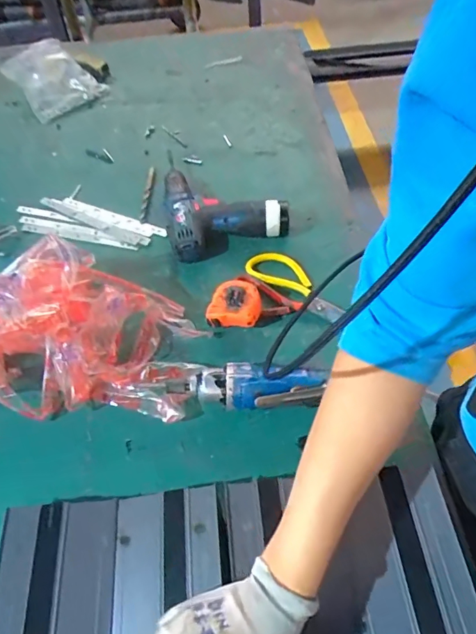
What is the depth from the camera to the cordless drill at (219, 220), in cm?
72.1
